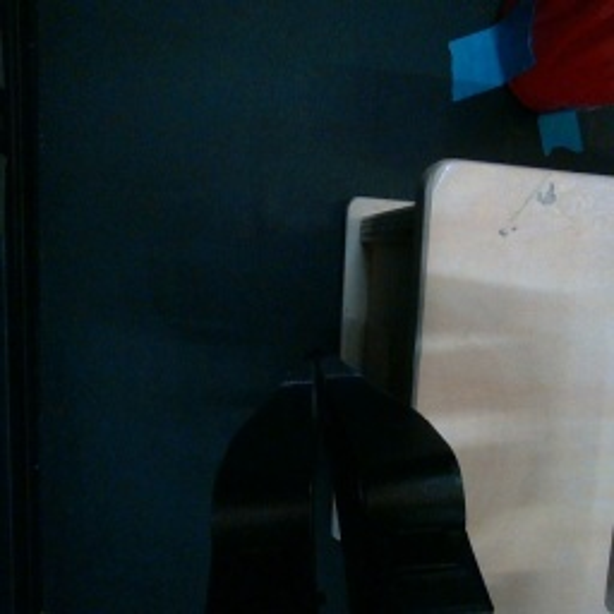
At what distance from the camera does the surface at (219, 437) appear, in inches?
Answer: 9.1 inches.
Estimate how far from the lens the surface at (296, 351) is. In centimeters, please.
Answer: 23.0 centimeters.
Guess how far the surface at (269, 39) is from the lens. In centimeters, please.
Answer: 21.5 centimeters.
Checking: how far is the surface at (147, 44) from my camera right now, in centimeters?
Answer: 20.9 centimeters.
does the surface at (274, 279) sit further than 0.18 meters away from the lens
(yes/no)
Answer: Yes.
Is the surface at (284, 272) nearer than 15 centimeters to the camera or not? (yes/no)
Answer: No.
